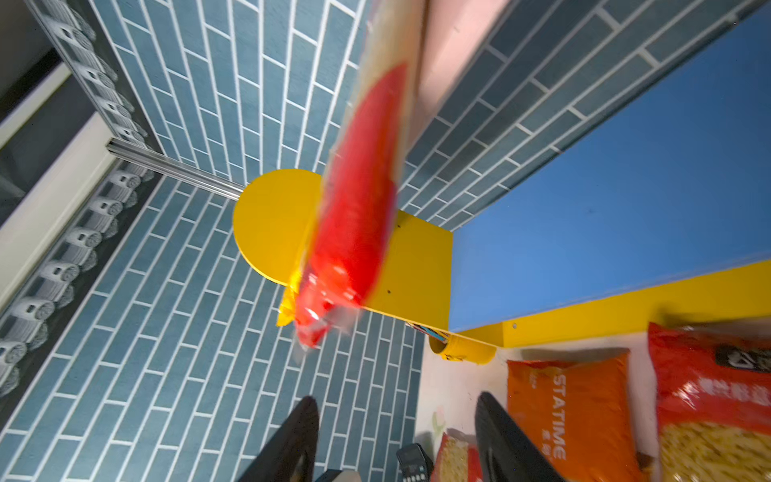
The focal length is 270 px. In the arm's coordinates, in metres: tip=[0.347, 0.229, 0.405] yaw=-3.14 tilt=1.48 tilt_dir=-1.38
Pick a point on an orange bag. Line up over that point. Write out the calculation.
Orange bag: at (568, 409)
Where the gripper would land: below the image
Gap right in the image ≈ -0.135 m
Gap up in the image ≈ 0.111 m
Image right, in the arm's axes = (cos(yaw), sin(yaw)) = (cos(-3.14), sin(-3.14)) = (-1.000, -0.002)
Image up, in the arm's axes = (-sin(yaw), cos(yaw)) = (0.002, -1.000)
Move = gap right · image right + gap up · image up = -0.135 · (-1.000, -0.002) + 0.111 · (0.002, -1.000) = (0.135, -0.111) m
New position = tip + move = (0.347, 0.229) + (0.135, -0.111) = (0.482, 0.118) m
Distance to move = √(0.135² + (-0.111)²) = 0.175 m
Lined up to begin with (within 0.02 m)? 0.175 ≥ 0.02, so no
